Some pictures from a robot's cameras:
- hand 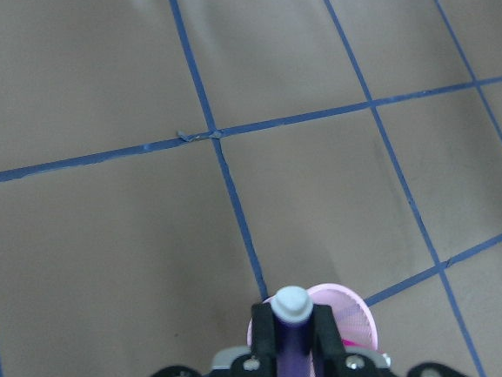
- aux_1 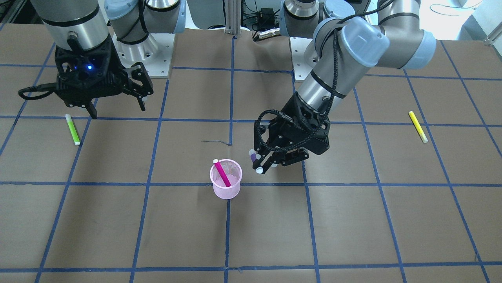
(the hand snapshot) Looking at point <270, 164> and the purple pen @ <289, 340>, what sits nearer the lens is the purple pen @ <289, 340>.
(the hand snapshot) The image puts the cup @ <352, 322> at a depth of thirty-eight centimetres.
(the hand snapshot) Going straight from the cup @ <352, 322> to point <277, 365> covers twenty-nine centimetres.
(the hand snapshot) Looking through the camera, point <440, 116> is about sixty-two centimetres away.
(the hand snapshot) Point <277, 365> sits eleven centimetres from the camera.
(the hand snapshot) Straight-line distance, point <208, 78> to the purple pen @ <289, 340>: forty-one centimetres.
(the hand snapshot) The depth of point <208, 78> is forty-nine centimetres.
